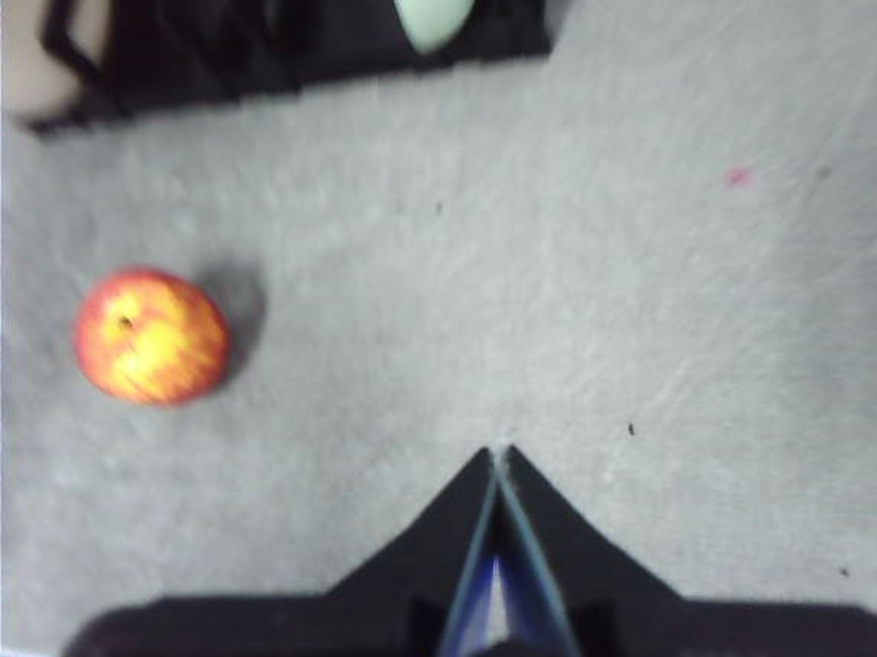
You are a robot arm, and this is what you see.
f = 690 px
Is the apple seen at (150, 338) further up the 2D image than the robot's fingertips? yes
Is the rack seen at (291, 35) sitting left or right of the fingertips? left
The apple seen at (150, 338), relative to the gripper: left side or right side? left
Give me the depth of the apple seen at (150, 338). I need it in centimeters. 35.6
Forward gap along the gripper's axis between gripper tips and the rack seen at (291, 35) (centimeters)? 36.8
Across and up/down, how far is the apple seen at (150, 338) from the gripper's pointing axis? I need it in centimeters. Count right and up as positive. [-18.0, -6.0]
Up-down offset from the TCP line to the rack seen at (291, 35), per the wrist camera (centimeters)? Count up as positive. 8.8
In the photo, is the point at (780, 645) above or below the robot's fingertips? below
